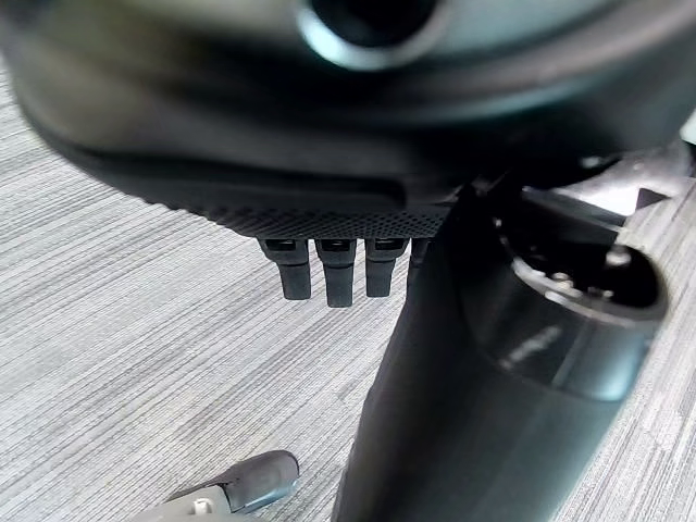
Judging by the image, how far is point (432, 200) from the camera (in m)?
0.067

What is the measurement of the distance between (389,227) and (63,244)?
613 millimetres

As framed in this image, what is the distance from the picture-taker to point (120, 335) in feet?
1.569

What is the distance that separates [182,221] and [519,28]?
2.018 feet

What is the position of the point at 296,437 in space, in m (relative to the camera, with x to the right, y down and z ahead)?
(-0.103, 0.253, 0.509)

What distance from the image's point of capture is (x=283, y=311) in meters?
0.563

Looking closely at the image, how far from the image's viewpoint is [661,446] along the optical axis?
2.446 feet

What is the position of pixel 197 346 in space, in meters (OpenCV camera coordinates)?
(-0.254, 0.111, 0.504)

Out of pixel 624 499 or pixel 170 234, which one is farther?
pixel 624 499

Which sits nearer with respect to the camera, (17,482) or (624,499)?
(17,482)

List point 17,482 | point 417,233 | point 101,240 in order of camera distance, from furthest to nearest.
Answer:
point 101,240
point 17,482
point 417,233

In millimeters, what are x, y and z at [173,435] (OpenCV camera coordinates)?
(-267, 227, 463)

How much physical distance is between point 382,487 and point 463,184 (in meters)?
0.064

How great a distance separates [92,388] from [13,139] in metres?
0.424

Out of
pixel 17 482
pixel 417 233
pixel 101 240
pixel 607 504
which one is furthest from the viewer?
pixel 607 504

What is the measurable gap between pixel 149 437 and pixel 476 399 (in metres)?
0.548

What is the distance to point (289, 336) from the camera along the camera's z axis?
1.815 feet

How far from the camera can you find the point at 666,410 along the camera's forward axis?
2.578 ft

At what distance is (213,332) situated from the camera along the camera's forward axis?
1.696 feet

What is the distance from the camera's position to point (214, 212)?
7.6 cm

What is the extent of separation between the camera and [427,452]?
61mm

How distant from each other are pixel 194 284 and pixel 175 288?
0.027 m

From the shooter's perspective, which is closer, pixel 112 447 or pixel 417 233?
pixel 417 233
